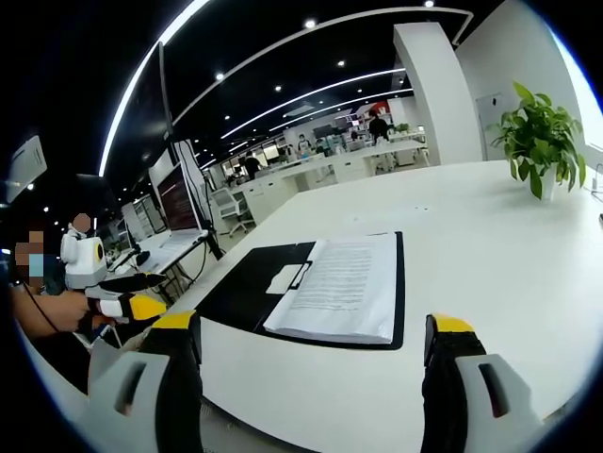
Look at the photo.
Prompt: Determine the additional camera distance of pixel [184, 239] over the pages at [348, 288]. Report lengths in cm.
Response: About 25.8 cm.

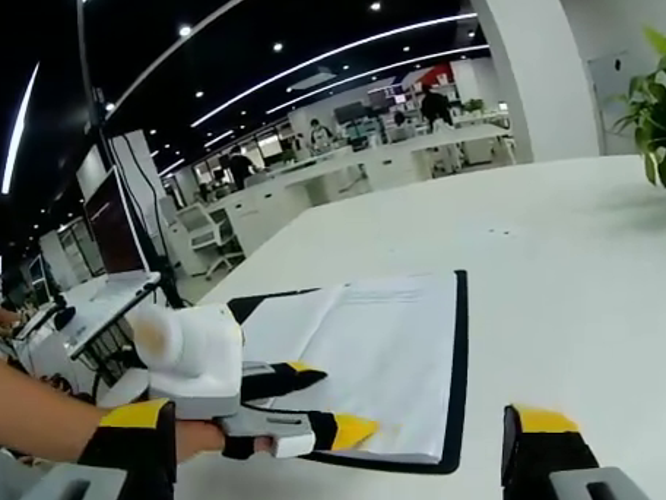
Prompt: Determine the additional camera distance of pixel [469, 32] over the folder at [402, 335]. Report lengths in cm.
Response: About 442.9 cm.

